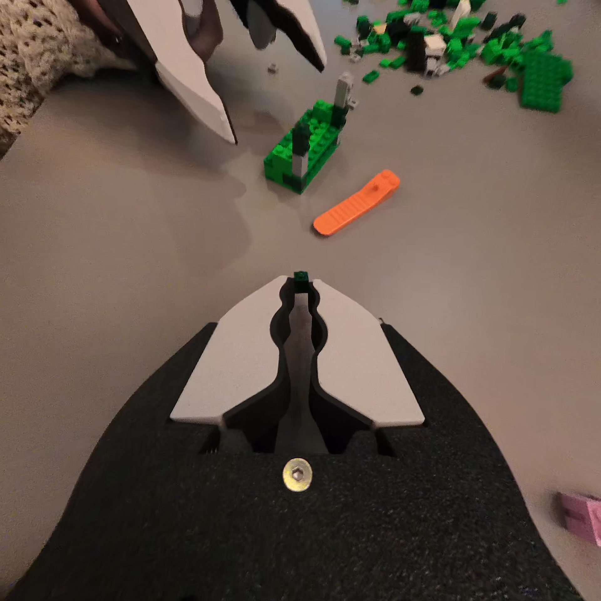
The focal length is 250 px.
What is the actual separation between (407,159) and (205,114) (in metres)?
0.154

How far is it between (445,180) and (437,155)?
0.087 ft

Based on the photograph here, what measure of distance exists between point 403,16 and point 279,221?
0.935ft

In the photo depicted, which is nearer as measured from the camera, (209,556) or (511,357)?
(209,556)

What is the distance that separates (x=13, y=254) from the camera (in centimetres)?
16.7

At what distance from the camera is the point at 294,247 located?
17.4 centimetres

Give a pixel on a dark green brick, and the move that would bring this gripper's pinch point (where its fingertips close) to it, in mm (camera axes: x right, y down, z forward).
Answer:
(300, 279), offset (0, -2, -5)

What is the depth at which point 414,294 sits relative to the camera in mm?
163

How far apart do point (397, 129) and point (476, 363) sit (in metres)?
0.198

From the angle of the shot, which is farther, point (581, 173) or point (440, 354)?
point (581, 173)

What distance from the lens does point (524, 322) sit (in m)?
0.158

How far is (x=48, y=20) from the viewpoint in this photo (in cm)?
20.3

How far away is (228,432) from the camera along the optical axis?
60 mm

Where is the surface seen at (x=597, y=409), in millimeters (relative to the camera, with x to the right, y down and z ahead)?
(165, 61, 141)

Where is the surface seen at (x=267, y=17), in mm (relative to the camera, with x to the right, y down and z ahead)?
(-23, -193, 172)

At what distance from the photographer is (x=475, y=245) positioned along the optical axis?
0.582 ft

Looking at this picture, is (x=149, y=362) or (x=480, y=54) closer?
(x=149, y=362)

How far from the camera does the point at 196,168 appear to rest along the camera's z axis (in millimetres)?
197
